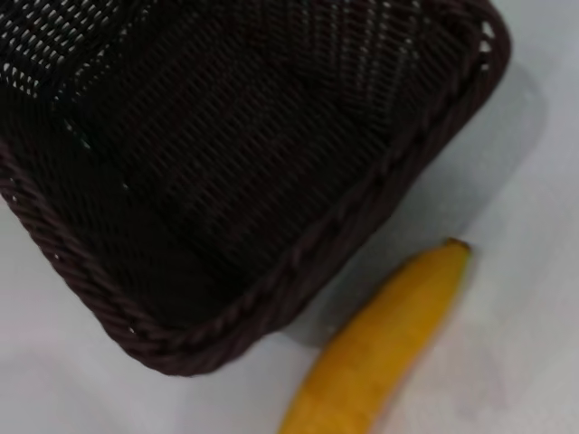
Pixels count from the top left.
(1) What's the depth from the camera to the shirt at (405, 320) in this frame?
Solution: No shirt in view, so I can't say.
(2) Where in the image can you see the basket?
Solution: (227, 154)
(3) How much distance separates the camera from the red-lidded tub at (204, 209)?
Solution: I can't tell, because I don't see any red-lidded tub.
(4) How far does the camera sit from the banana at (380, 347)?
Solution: approximately 25.8 centimetres
